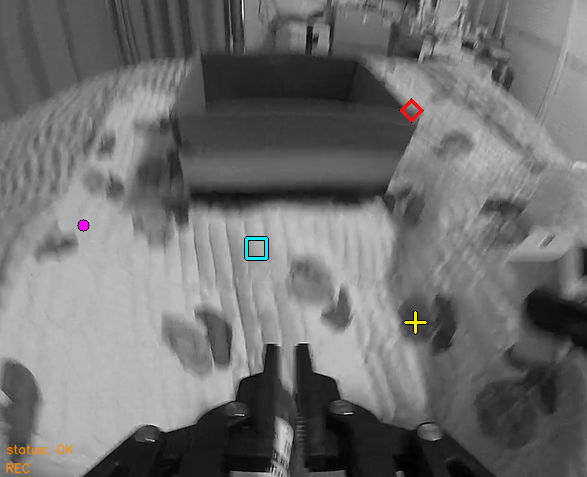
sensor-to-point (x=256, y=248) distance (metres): 0.230
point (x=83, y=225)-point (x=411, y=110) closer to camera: point (x=83, y=225)
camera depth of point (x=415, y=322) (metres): 0.208
